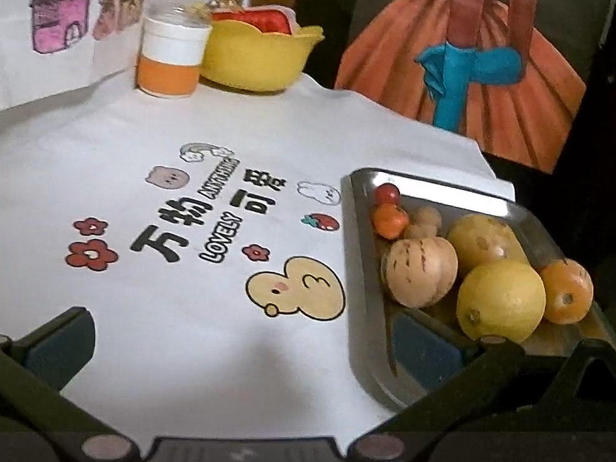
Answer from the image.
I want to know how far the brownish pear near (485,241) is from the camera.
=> About 0.288 metres from the camera.
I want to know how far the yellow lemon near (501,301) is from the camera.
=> About 0.232 metres from the camera.
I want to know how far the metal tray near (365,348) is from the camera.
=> About 0.230 metres from the camera.
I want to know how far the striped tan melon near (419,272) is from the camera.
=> About 0.258 metres from the camera.
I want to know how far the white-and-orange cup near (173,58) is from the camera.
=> About 0.536 metres from the camera.
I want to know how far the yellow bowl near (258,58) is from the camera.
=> About 0.597 metres from the camera.
